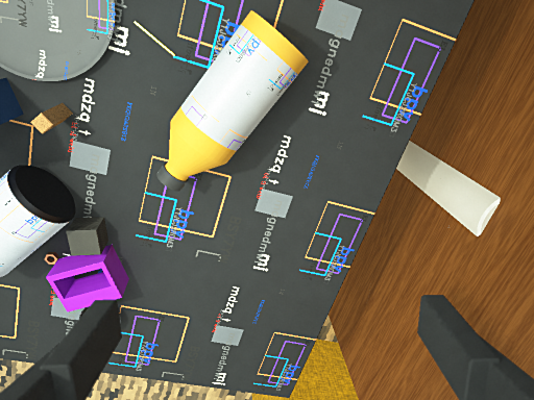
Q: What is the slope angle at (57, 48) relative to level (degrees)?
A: 0 degrees.
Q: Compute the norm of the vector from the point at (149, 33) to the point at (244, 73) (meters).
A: 0.114 metres.
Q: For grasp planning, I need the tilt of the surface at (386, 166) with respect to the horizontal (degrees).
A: 0 degrees.
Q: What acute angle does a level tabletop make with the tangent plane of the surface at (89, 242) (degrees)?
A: 0 degrees.
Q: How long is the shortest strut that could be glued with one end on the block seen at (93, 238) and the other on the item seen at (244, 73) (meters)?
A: 0.097 metres.
